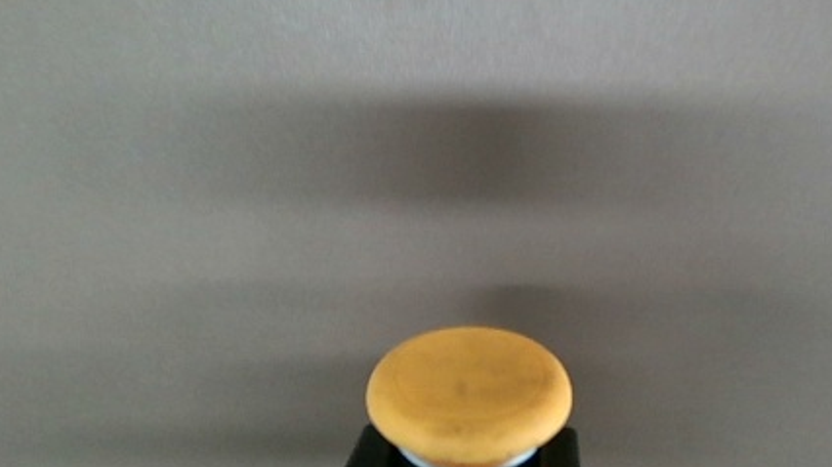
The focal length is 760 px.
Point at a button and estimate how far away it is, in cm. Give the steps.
Location: (463, 397)
Edges: (368, 399), (571, 399)
Size in pixels = 571 - 368 = 203 px
Real size: about 3.8 cm
Depth = focal length * real size / size in pixels = 760 * 3.8 / 203 = 14.2 cm
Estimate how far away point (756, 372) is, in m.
0.229
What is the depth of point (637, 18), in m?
0.208
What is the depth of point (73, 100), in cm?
20.5
